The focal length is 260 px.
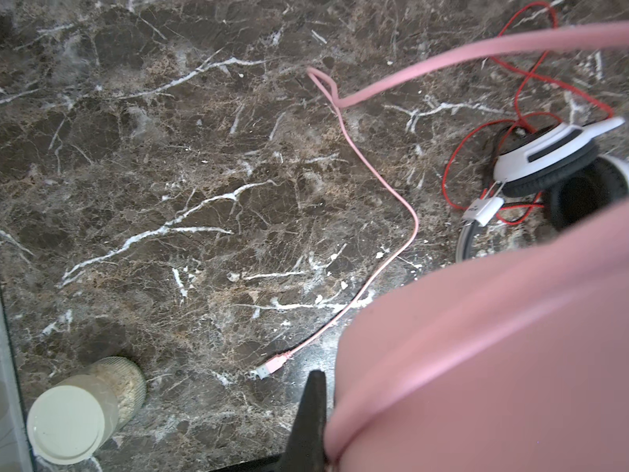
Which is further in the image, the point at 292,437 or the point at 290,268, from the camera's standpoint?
the point at 290,268

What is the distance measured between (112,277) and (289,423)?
30.0 cm

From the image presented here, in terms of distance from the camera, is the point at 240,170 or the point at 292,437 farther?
the point at 240,170

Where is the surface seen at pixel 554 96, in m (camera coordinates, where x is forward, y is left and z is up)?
(0.358, -0.347, 0.188)

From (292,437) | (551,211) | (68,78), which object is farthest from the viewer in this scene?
(68,78)

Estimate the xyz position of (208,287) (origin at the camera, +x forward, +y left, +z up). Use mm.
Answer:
(368, 141, -65)

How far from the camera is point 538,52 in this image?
1.182 feet

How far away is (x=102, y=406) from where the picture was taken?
29.7cm

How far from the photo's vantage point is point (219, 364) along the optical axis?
367mm

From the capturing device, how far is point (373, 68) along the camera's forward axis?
36.6 centimetres

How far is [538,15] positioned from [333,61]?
0.306 m

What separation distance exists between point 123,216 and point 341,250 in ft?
0.968

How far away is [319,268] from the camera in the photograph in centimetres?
36.4

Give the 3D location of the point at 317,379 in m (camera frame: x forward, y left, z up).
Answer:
(0.084, -0.001, -0.043)

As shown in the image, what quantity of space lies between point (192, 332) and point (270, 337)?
0.345 feet

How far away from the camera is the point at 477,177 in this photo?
359 mm

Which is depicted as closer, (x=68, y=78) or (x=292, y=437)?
(x=292, y=437)

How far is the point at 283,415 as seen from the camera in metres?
0.364

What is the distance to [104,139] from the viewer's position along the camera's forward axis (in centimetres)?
37.5

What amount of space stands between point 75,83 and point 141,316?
303mm

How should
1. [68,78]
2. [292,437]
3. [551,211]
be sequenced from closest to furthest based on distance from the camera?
1. [292,437]
2. [551,211]
3. [68,78]

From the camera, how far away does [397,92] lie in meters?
0.364

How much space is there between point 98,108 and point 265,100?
0.221 m
